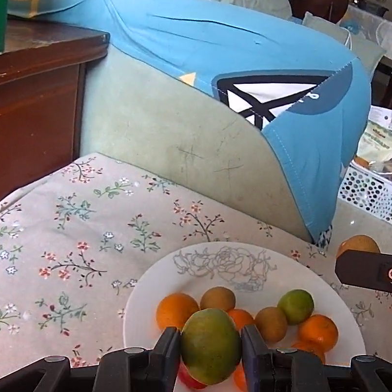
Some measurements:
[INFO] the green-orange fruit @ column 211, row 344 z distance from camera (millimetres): 139
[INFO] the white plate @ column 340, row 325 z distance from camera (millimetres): 312
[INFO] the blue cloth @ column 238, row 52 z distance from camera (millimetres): 322
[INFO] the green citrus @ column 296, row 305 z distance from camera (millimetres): 295
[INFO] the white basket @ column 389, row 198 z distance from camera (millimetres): 1168
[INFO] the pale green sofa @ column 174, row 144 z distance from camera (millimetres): 405
